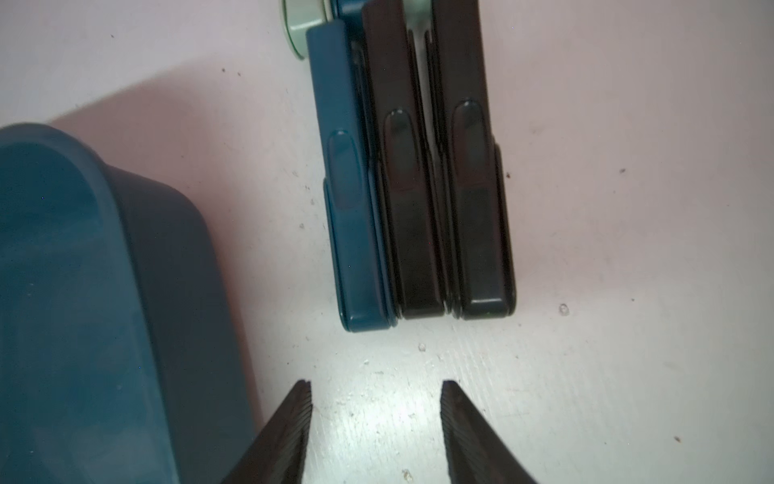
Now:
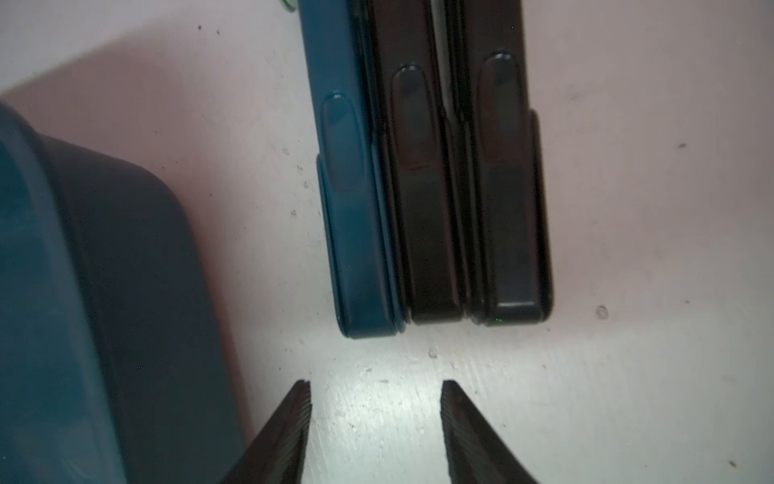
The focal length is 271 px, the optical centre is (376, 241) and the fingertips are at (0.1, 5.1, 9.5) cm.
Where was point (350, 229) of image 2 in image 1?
[351, 240]
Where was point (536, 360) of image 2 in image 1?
[510, 352]
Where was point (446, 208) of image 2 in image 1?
[429, 222]
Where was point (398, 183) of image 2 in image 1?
[389, 201]
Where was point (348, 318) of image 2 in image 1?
[349, 316]
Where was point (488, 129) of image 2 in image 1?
[460, 160]
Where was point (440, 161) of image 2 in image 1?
[423, 184]
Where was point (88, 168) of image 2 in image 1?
[141, 191]
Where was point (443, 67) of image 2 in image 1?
[426, 106]
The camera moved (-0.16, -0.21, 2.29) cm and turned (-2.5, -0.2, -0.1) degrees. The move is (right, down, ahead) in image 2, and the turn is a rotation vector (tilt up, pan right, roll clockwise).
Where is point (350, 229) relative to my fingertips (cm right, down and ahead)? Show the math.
In image 1: (351, 240)
Lens distortion: small
Corrected for the turn = (351, 240) rotated by (2.5, 0.2, 0.1) degrees = (352, 228)
Shift in x = 352 - 350 = 2 px, too small to triangulate
Depth by eye ~ 10.7 cm
Right of the camera = (x - centre x) * depth / focal length = (350 - 376) * 10.7 / 271 = -1.0 cm
Down from the camera = (y - centre y) * depth / focal length = (229 - 241) * 10.7 / 271 = -0.5 cm
Offset = (right, down, depth) - fingertips = (-1.0, -0.5, 10.7) - (0.1, 5.1, 9.5) = (-1.1, -5.6, 1.2) cm
Between the fingers? no
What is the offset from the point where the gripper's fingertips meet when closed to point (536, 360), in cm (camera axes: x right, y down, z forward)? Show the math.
In image 1: (510, 352)
Lens distortion: small
Corrected for the turn = (510, 352) rotated by (2.5, 0.2, 0.1) degrees = (509, 339)
Shift in x = 509 - 536 = -27 px
Pixels from centre = 509 - 376 = 133 px
Depth = (focal length * move right - pixels from centre * move ahead) / shift = (271 * (-0.16) - 133 * 2.29) / (-27) = (-43.36 - 304.57) / (-27) = -347.93 / (-27) = 12.9 cm
Right of the camera ~ 7.7 cm
Down from the camera ~ 5.3 cm
Offset = (right, down, depth) - fingertips = (7.7, 5.3, 12.9) - (0.1, 5.1, 9.5) = (7.6, 0.2, 3.4) cm
Between the fingers? no
